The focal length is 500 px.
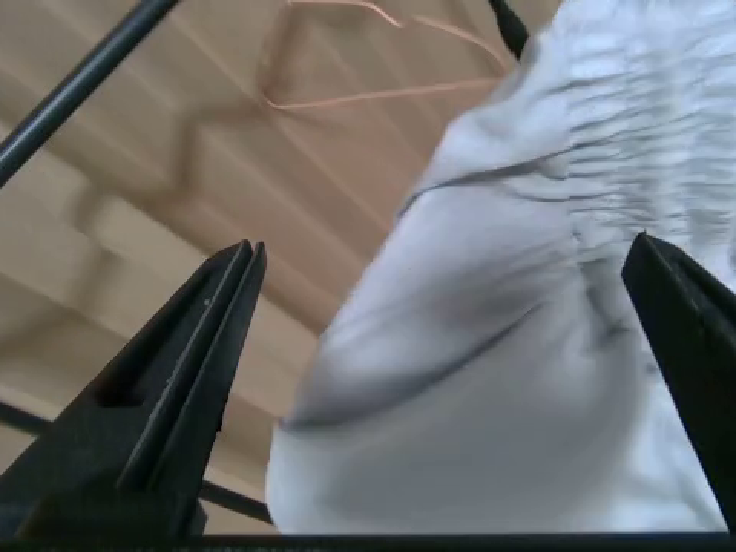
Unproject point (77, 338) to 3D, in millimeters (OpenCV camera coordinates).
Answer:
(-382, 82, 688)

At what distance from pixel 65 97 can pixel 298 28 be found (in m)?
0.34

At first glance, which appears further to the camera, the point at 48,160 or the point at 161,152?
the point at 161,152

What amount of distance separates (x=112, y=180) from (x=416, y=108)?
1.512ft

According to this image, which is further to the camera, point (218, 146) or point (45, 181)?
point (218, 146)

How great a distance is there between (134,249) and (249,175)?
0.562 ft

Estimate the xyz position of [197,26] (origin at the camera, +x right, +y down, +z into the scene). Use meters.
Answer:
(-0.211, -0.310, 0.634)

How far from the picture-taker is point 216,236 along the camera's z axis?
28.89 inches

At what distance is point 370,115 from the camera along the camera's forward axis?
2.526ft

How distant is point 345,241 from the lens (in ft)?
2.61

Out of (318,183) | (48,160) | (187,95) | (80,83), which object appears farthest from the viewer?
(318,183)

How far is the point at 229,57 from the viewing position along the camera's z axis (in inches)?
26.11

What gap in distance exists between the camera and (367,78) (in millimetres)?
756

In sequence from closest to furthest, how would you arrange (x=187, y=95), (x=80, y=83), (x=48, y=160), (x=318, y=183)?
(x=80, y=83) < (x=48, y=160) < (x=187, y=95) < (x=318, y=183)

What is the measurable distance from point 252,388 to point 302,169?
374mm

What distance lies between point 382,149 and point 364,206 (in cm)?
9.9

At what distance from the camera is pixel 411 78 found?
80.2 cm

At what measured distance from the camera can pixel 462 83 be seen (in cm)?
83.8

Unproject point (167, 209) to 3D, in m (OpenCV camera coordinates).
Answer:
(-0.263, -0.089, 0.681)

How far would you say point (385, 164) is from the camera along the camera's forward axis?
812 millimetres

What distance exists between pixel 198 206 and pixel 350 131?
25.1 cm

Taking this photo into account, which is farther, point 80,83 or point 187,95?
point 187,95

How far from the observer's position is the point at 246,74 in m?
0.68
